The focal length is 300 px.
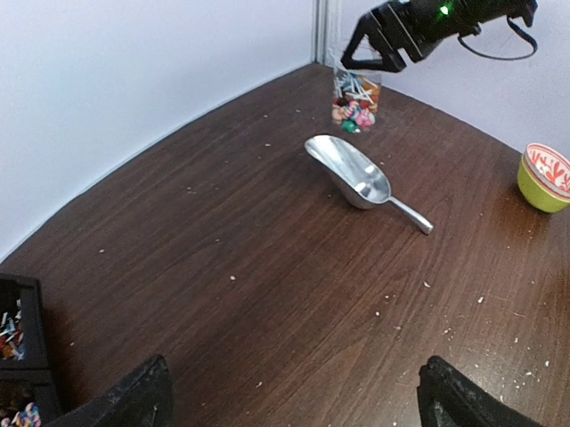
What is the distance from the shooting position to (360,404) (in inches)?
8.81

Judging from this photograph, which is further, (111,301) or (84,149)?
(84,149)

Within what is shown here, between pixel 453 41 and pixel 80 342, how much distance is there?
0.761 meters

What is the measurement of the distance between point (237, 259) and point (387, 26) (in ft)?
0.928

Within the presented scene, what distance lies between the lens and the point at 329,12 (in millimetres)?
604

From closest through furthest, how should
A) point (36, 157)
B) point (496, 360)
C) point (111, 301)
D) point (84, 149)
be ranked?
1. point (496, 360)
2. point (111, 301)
3. point (36, 157)
4. point (84, 149)

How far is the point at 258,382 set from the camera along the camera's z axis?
0.238m

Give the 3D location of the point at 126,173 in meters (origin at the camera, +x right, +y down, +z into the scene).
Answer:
(-0.257, -0.077, 0.413)

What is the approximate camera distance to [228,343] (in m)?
0.260

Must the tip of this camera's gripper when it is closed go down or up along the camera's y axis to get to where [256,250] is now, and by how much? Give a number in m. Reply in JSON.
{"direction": "up", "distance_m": 0.022}

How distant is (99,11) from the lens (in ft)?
0.934

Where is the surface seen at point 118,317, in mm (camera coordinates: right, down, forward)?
(-184, 101, 271)

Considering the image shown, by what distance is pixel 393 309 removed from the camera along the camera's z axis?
28.1cm

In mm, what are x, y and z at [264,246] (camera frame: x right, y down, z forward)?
(-31, 27, 329)

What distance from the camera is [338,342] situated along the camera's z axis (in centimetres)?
26.2

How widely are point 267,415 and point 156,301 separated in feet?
0.530

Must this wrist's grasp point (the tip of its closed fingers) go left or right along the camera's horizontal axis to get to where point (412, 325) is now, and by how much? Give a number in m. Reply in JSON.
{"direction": "right", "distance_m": 0.118}

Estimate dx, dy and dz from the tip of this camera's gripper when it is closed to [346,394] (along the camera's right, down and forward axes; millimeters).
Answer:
(46, 98, 137)

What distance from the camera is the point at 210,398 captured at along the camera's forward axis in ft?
0.746

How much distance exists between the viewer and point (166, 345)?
0.256 m

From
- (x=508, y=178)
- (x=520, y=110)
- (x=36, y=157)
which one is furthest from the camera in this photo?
(x=520, y=110)

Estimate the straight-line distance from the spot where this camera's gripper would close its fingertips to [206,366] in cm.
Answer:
19.0

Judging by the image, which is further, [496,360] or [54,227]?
[54,227]

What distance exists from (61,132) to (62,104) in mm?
43

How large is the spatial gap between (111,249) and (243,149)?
0.238 meters

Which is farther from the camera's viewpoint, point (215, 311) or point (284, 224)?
point (284, 224)

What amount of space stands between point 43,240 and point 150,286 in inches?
8.48
